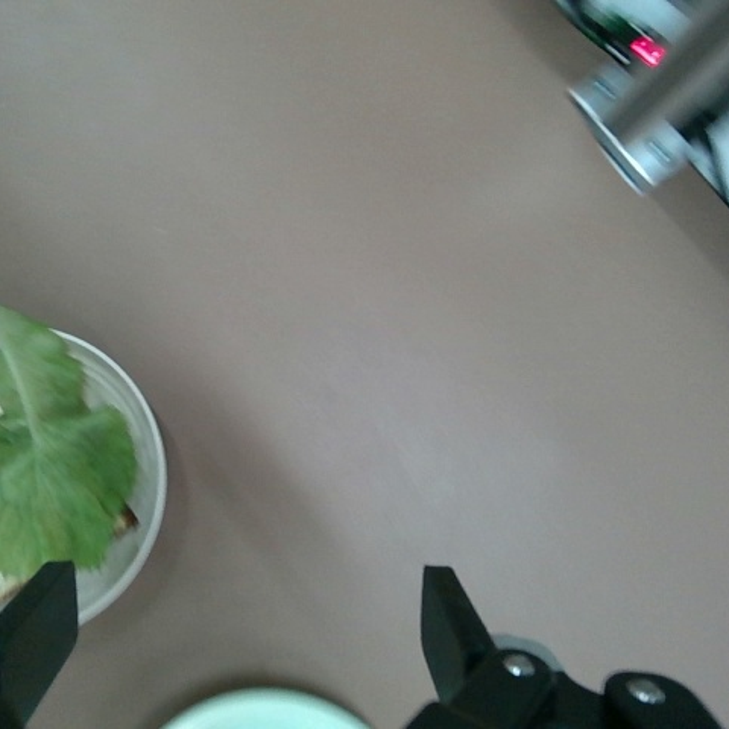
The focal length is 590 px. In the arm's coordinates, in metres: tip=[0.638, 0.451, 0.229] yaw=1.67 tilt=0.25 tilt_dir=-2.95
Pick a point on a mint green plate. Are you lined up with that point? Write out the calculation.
Mint green plate: pixel (251, 706)
Spot straight below the gripper: (283, 501)
Offset right in the picture: about -0.021 m
Offset up in the picture: about -0.122 m
Picture right, in the arm's axes = (cos(yaw), sin(yaw)) = (cos(1.67), sin(1.67)) = (-0.099, 0.995)
Picture up, in the arm's axes = (-sin(yaw), cos(yaw)) = (-0.995, -0.099)
Move = offset right * picture right + offset up * picture up = -0.021 * (-0.099, 0.995) + (-0.122) * (-0.995, -0.099) = (0.123, -0.009) m
New position = tip + move = (0.638, 0.451) + (0.123, -0.009) = (0.761, 0.442) m
Distance to move = sqrt(0.123^2 + (-0.009)^2) = 0.123 m
Lined up (within 0.02 m)? 0.123 >= 0.02, so no
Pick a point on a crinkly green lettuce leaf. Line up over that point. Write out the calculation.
Crinkly green lettuce leaf: pixel (41, 477)
Spot straight below the gripper: (283, 501)
Offset right in the picture: about -0.135 m
Offset up in the picture: about 0.021 m
Picture right, in the arm's axes = (cos(yaw), sin(yaw)) = (cos(1.67), sin(1.67)) = (-0.099, 0.995)
Picture up, in the arm's axes = (-sin(yaw), cos(yaw)) = (-0.995, -0.099)
Move = offset right * picture right + offset up * picture up = -0.135 * (-0.099, 0.995) + 0.021 * (-0.995, -0.099) = (-0.008, -0.136) m
New position = tip + move = (0.638, 0.451) + (-0.008, -0.136) = (0.630, 0.315) m
Distance to move = sqrt((-0.008)^2 + (-0.136)^2) = 0.136 m
Lined up before the move (within 0.02 m)? 0.136 >= 0.02, so no
